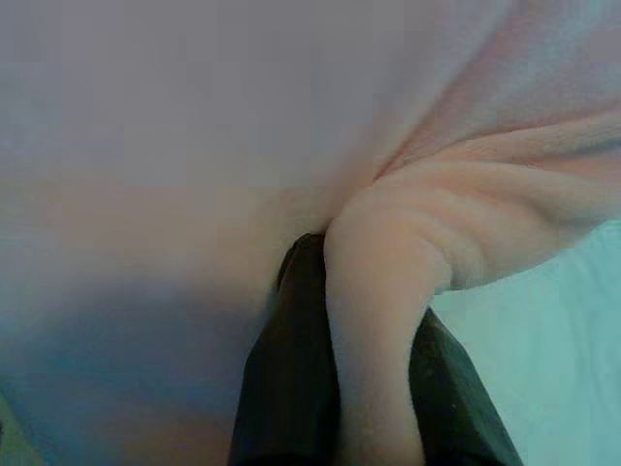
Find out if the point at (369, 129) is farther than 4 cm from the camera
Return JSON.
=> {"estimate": true}
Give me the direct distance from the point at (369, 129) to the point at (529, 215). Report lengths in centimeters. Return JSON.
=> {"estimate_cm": 4}
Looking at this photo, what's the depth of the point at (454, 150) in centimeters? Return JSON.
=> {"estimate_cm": 8}
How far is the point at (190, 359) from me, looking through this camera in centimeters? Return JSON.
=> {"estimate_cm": 8}
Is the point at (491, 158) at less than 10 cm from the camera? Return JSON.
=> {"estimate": true}
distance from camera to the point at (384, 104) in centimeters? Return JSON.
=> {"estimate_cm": 8}
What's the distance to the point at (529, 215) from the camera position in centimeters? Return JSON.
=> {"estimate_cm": 8}
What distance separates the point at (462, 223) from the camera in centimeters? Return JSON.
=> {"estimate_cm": 7}
